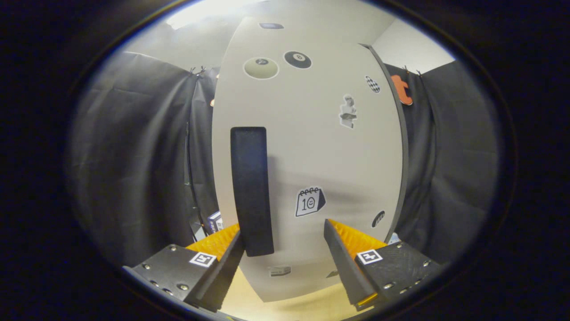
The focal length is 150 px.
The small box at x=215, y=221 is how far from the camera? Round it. 53 cm
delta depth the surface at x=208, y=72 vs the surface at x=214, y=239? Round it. 61 cm
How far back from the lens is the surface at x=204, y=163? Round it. 79 cm
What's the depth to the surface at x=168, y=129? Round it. 63 cm
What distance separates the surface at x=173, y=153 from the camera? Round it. 68 cm
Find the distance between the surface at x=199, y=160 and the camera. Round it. 78 cm
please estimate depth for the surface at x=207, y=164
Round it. 79 cm
